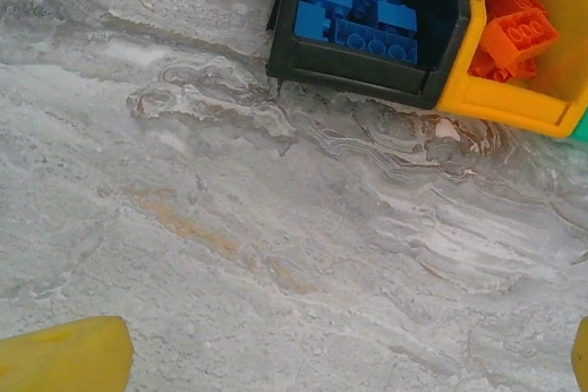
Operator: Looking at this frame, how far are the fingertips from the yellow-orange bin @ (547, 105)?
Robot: Approx. 11.7in.
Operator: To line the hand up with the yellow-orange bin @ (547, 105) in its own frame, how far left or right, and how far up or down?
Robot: 5.9in to the right; 1.0in down.
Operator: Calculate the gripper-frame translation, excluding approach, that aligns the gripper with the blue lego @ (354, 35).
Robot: 0.1in to the right; 1.0in up.
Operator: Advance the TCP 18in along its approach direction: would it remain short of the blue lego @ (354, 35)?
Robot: Nope.
